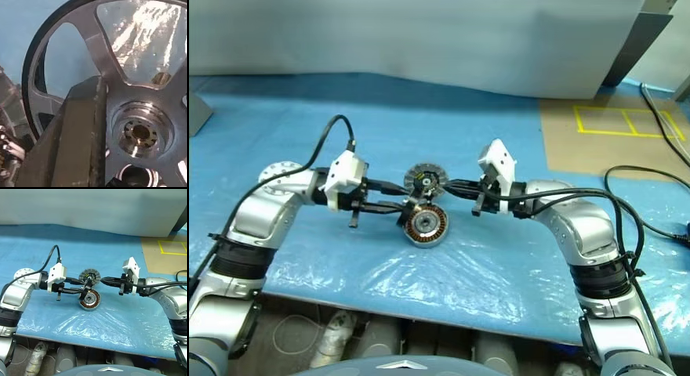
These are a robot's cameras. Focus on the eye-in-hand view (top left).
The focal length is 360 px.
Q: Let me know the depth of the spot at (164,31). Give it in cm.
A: 28.3 centimetres.
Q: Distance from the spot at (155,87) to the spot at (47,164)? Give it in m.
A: 0.048 metres.
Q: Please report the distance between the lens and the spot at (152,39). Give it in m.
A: 0.279 metres.
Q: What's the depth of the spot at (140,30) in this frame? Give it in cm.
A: 28.7 centimetres.
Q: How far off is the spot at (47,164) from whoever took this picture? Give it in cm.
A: 6.8 centimetres.
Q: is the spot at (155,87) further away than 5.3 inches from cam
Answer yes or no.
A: No.
